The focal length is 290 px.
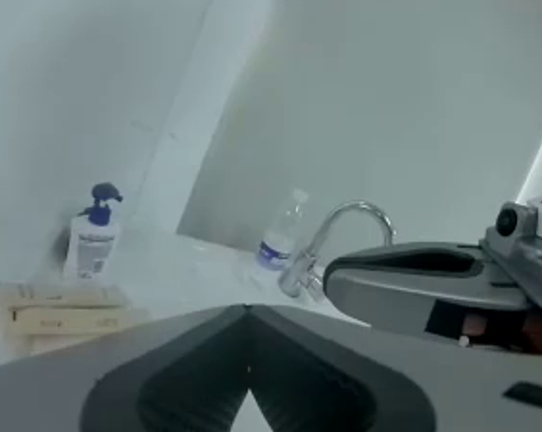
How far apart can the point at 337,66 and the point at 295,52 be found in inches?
4.79

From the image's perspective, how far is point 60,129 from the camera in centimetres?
42.5

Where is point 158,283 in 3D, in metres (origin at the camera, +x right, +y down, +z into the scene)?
(-0.197, 0.123, 0.497)

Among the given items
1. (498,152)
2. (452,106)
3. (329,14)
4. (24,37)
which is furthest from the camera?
(498,152)

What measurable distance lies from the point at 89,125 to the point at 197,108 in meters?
0.196

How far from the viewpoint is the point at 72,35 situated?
0.360 meters

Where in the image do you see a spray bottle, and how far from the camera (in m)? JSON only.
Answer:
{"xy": [91, 237], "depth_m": 0.388}

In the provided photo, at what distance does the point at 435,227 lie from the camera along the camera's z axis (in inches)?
39.60

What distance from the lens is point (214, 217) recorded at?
0.781 metres

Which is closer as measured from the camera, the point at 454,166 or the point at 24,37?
the point at 24,37

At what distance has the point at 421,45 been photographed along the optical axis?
28.10 inches

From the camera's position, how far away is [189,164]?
52.0cm

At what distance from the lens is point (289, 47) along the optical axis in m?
0.635

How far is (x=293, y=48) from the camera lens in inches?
25.14

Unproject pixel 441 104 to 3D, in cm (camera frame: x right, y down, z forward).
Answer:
(55.1, -34.0, 81.6)

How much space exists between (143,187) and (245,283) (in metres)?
0.281

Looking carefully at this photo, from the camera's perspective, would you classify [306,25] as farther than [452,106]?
No

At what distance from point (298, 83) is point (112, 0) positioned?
0.468 metres
